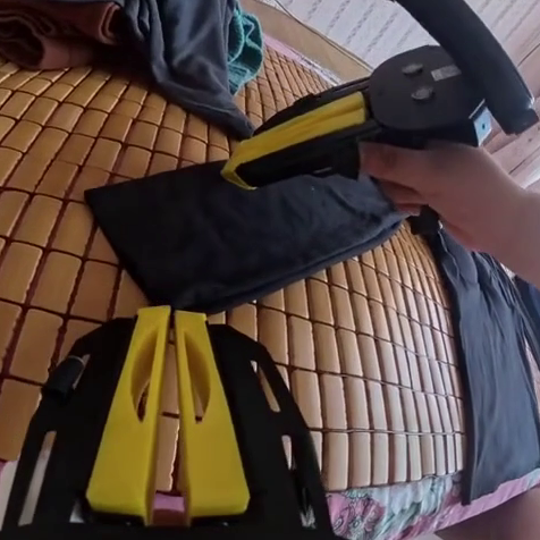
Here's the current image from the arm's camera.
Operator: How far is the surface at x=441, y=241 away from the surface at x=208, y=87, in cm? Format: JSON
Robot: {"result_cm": 43.1}
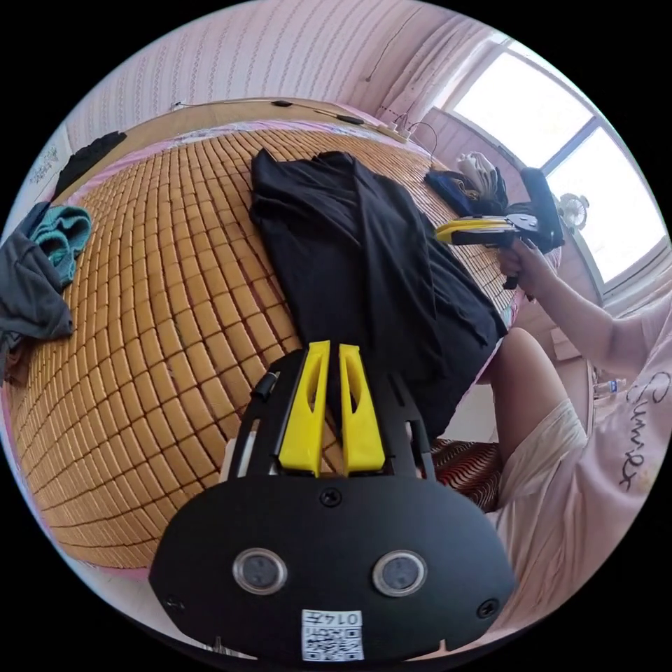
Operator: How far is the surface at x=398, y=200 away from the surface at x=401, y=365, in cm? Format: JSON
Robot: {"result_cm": 38.5}
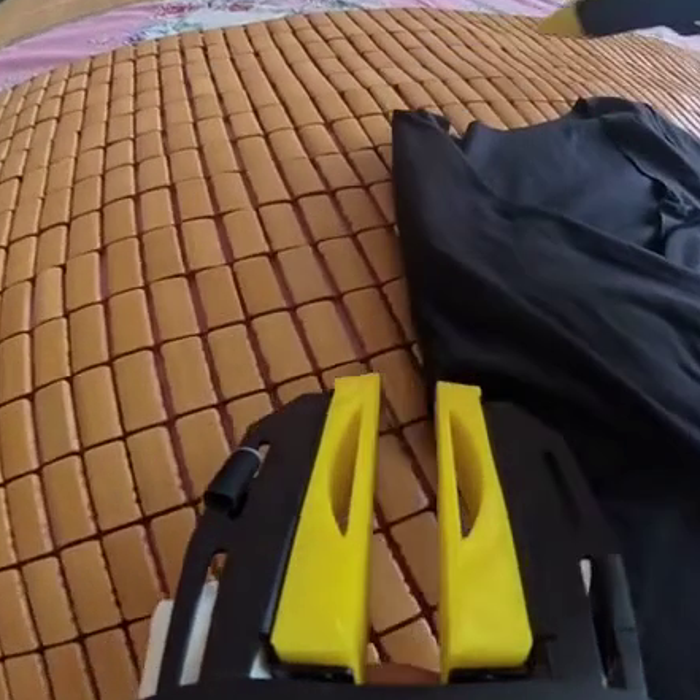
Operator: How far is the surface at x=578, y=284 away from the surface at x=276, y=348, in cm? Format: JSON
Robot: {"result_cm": 18.6}
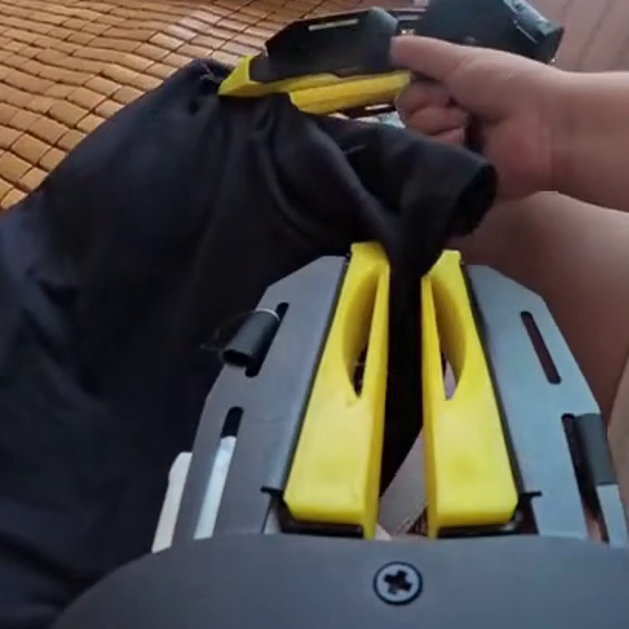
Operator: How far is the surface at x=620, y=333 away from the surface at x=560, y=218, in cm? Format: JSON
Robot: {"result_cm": 9.3}
